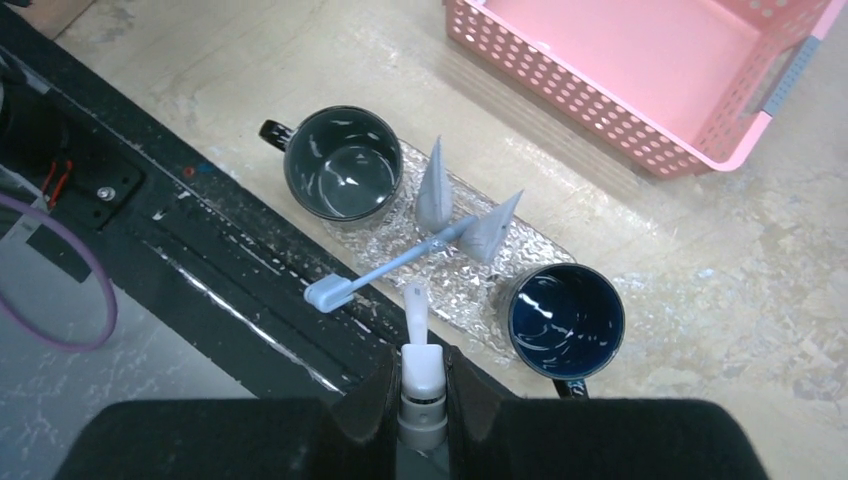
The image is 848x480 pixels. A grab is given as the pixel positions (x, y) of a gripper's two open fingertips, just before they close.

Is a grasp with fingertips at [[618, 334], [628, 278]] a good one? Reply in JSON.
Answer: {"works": false, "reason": "finger_hits_object"}

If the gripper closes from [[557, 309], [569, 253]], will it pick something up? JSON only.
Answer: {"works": true}

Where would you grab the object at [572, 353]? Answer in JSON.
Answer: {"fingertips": [[485, 321], [523, 325]]}

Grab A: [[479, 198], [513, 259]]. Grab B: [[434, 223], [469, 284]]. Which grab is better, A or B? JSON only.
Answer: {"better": "A", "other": "slips"}

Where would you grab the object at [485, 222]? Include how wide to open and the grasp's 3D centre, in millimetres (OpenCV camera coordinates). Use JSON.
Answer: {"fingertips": [[464, 221], [515, 240]], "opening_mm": 36, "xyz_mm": [39, -10, 289]}

